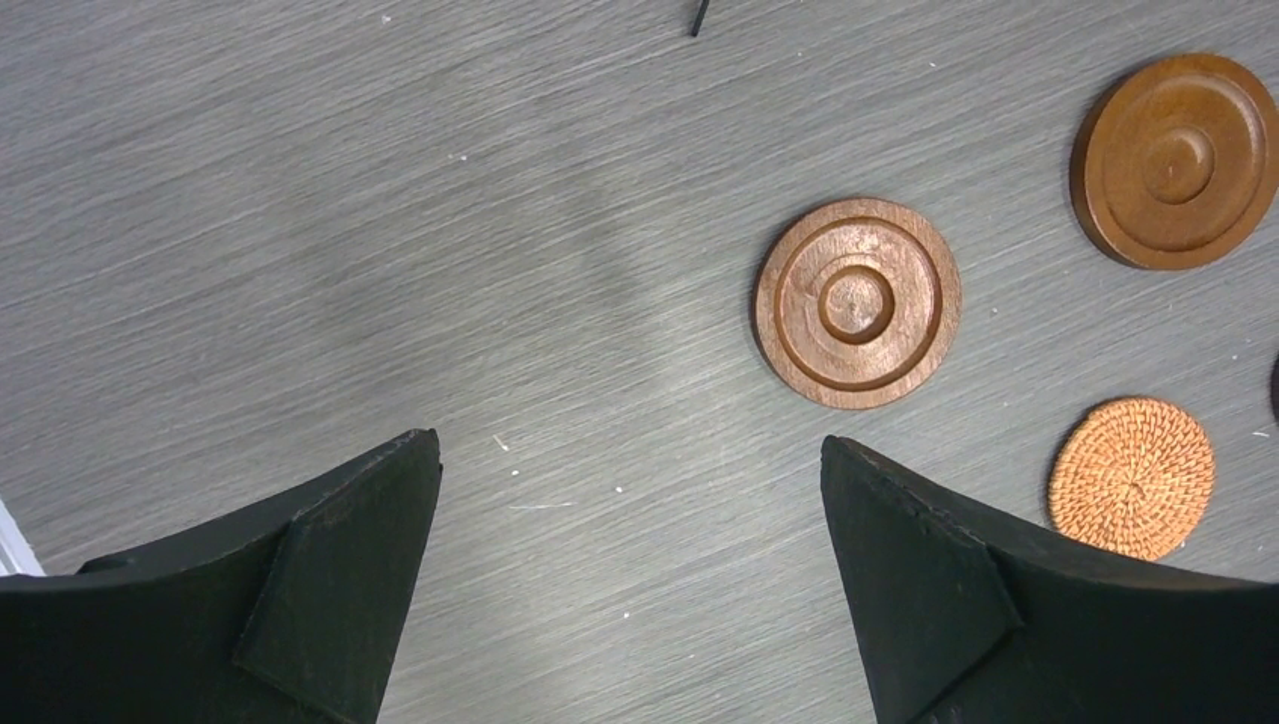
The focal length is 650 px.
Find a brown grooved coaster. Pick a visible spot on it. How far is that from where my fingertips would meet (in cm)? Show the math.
Where the fingertips would meet: pixel (628, 444), depth: about 14.9 cm
Brown grooved coaster: pixel (1174, 162), depth: about 34.0 cm
Ahead = object depth - fingertip depth = 34.0 - 14.9 = 19.1 cm
Right of the fingertips: about 28.5 cm
Down from the fingertips: about -12.5 cm
Straight-line distance = sqrt(ahead^2 + right^2 + down^2) = sqrt(19.1^2 + 28.5^2 + (-12.5)^2) = 36.5 cm
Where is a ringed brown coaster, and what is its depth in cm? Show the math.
Position in the image: (858, 278)
Opposite edges: (857, 199), (857, 408)
Size in pixels = 408 - 199 = 209 px
Real size: about 10.7 cm
Depth = focal length * real size / size in pixels = 650 * 10.7 / 209 = 33.3 cm
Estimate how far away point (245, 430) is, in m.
0.331
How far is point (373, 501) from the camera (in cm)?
11.2
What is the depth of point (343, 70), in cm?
30.9
